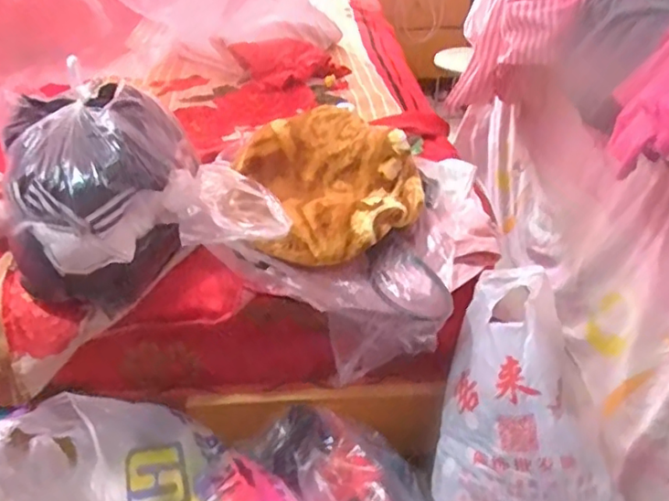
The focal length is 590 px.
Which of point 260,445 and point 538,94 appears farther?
point 538,94

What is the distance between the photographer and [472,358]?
751 millimetres

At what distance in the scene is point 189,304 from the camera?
0.77m

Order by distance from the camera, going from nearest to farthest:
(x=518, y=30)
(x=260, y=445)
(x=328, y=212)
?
1. (x=328, y=212)
2. (x=260, y=445)
3. (x=518, y=30)

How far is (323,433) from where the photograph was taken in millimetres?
782

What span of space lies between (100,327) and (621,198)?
2.816 feet

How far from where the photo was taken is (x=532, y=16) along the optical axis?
48.38 inches

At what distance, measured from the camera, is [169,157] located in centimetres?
72.1

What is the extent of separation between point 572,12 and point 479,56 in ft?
0.78

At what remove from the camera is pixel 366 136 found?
2.725 feet

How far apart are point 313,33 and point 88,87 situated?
751 mm

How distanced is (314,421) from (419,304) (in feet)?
0.68

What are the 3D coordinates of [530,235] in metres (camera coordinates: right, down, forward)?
(0.460, -0.035, 1.395)

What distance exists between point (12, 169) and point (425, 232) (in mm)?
512

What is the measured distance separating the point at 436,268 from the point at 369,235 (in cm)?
10.8

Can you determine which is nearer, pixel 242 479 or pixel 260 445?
pixel 242 479

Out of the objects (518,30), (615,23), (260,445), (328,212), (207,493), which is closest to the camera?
(207,493)

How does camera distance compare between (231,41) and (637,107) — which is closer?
(637,107)

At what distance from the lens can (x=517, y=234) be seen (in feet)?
4.86

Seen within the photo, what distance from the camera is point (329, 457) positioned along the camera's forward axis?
30.25 inches

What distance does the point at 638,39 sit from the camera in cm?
102.7

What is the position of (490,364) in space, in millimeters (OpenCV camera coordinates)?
(187, 137, 713)

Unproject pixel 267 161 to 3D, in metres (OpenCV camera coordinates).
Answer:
(-0.095, -0.126, 0.842)
